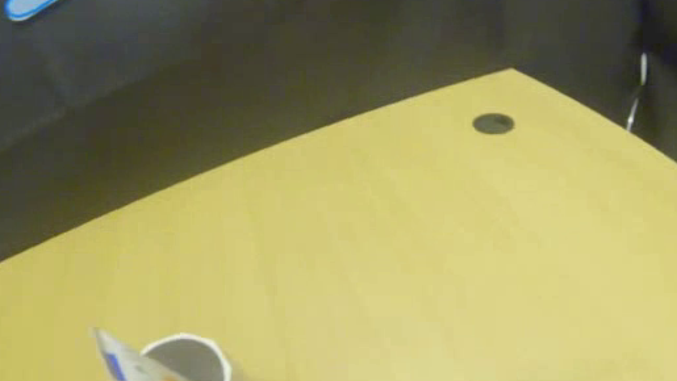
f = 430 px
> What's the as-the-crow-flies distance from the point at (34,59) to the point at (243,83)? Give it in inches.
It comes to 11.8 in.
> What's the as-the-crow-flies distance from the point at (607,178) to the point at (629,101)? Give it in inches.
It comes to 14.9 in.
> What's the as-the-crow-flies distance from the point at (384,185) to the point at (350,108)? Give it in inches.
It comes to 8.3 in.
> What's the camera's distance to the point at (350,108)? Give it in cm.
It's about 61.7 cm away.
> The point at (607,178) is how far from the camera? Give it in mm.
The point at (607,178) sits about 369 mm away.
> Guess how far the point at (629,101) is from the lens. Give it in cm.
Roughly 60.8 cm.
